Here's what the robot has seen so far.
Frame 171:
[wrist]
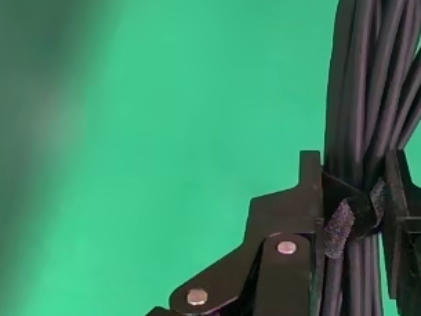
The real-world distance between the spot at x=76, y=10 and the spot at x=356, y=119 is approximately 299mm.
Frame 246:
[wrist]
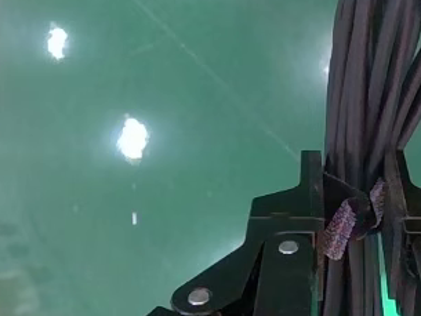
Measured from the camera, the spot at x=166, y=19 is 750mm away.
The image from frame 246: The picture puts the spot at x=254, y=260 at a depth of 121mm.
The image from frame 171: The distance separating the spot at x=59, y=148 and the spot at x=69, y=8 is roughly 92mm.
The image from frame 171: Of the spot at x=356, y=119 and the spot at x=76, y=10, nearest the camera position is the spot at x=356, y=119.
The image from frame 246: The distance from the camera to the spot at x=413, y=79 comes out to 149mm.
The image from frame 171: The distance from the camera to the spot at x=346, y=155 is 154mm.
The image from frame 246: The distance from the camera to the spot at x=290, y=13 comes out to 581mm.
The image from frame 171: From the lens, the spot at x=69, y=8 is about 413mm away.
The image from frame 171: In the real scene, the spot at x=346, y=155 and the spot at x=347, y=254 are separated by 26mm, point to point.
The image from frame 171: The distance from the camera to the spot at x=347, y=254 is 155mm.
